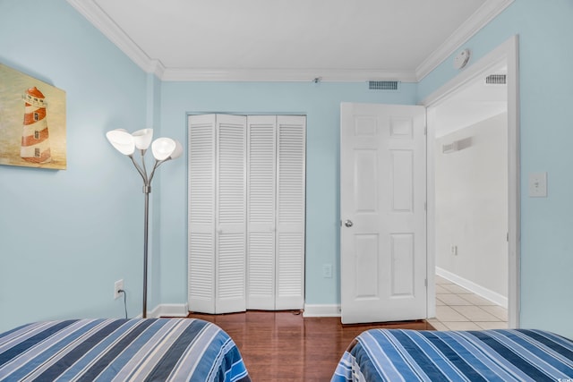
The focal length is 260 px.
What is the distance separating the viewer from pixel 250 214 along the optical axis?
108 inches

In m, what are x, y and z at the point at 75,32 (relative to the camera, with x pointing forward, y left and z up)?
(1.67, 1.35, 1.01)

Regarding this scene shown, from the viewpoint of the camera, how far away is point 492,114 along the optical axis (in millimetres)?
3357

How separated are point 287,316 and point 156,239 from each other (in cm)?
152

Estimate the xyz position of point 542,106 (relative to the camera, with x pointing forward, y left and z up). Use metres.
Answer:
(1.40, -1.37, 0.45)

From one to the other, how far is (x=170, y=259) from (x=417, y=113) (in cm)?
289

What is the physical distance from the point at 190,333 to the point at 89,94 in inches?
67.5

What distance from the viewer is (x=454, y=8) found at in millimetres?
1783

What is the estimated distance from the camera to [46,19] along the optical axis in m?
1.47

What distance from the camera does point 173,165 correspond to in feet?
8.78

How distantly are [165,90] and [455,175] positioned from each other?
414 centimetres

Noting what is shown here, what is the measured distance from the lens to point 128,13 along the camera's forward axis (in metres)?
1.84

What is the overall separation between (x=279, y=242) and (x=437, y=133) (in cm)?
348

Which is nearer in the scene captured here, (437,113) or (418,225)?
(418,225)

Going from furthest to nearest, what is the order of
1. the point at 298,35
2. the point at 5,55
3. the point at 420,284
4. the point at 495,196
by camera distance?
the point at 495,196 > the point at 420,284 > the point at 298,35 > the point at 5,55

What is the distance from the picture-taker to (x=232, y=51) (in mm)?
2309

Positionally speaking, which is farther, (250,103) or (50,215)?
(250,103)

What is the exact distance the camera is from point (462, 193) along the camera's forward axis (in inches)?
152

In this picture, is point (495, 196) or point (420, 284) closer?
point (420, 284)

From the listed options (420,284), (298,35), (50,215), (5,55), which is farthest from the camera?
(420,284)

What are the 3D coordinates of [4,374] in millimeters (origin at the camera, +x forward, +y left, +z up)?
(803, 866, -563)

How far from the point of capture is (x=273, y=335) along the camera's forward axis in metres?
2.28

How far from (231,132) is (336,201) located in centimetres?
129
